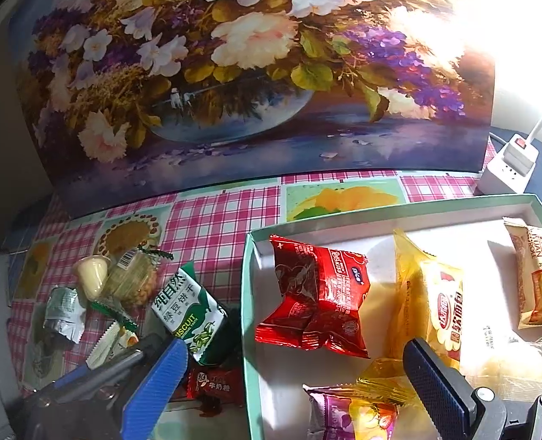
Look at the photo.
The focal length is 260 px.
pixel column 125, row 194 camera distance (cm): 30.3
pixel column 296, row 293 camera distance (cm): 14.6
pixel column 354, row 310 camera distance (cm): 13.2
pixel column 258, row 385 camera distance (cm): 13.2
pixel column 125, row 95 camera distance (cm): 22.6
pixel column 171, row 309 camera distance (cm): 17.3
